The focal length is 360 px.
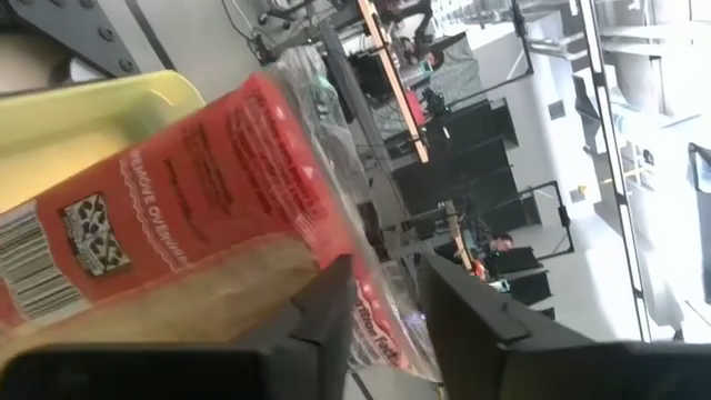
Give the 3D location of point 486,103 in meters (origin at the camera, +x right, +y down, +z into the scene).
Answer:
(1.258, -0.977, 3.517)

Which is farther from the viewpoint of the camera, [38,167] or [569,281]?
[569,281]

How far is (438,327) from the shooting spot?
89 mm

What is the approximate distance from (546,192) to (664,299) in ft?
4.806

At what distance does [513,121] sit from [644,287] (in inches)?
81.35

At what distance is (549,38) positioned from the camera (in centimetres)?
325.4

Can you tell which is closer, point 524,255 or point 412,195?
point 524,255

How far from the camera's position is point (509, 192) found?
3.688 metres

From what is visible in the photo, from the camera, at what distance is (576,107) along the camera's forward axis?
338.3cm

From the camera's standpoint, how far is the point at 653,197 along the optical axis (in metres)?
3.164

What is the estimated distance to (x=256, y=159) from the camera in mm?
103

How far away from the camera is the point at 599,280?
3.668m

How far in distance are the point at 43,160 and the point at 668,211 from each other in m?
4.076

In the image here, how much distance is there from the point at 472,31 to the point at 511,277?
7.710 ft

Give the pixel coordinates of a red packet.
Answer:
(189,222)

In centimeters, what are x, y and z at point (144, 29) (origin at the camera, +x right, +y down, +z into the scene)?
(-92.4, -75.6, 154.6)

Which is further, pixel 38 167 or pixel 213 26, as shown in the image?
pixel 213 26

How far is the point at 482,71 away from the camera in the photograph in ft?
10.989
